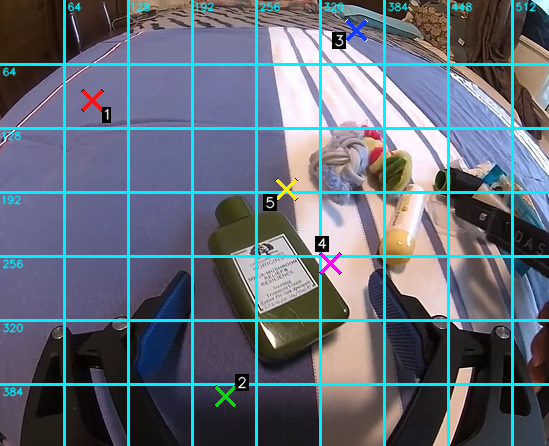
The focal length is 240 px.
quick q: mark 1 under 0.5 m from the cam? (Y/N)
Y
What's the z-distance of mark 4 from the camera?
0.129 m
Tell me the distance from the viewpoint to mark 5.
0.157 m
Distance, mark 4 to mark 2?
0.086 m
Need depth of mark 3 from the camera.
0.726 m
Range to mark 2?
0.085 m
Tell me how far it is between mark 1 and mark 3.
0.990 m
